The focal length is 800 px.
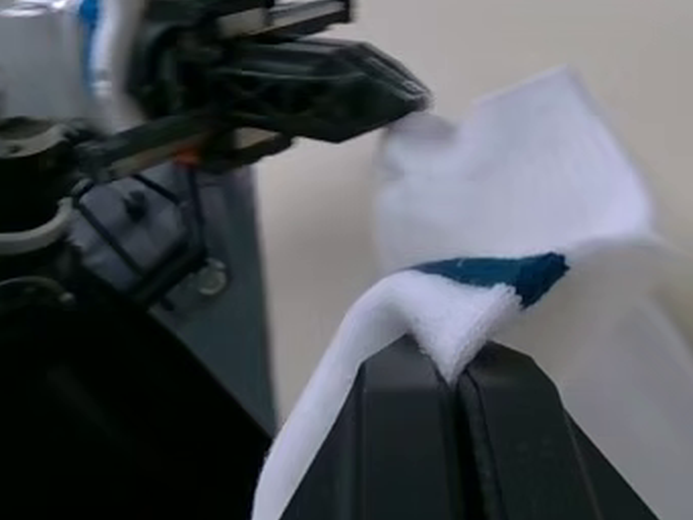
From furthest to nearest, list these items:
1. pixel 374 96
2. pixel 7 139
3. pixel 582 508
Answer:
pixel 7 139 > pixel 374 96 > pixel 582 508

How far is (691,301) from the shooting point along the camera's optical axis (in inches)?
10.22

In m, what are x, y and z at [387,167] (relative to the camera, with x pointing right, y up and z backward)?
(0.012, 0.027, -0.232)

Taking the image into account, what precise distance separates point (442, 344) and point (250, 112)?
187 millimetres

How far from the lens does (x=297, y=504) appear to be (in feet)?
0.214

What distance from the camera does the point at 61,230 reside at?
0.418m

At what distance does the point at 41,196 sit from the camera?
0.396 metres

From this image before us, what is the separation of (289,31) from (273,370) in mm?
172

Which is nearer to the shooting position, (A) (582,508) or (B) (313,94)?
(A) (582,508)

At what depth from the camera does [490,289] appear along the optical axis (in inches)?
3.68

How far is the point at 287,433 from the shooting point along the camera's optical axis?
0.125 m

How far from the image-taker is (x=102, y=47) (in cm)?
27.2

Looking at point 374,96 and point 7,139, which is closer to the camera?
point 374,96

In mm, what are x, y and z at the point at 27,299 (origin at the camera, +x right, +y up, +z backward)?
(-159, -20, -400)

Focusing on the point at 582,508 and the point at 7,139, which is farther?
the point at 7,139

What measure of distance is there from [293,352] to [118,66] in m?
0.167

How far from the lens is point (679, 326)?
256mm

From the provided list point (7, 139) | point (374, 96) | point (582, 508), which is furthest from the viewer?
point (7, 139)

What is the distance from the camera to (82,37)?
307mm

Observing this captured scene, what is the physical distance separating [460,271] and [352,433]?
39mm

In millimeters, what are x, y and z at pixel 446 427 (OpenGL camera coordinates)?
(9, -15, -70)

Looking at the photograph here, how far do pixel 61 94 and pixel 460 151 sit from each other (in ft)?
0.617

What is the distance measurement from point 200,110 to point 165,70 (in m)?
0.017
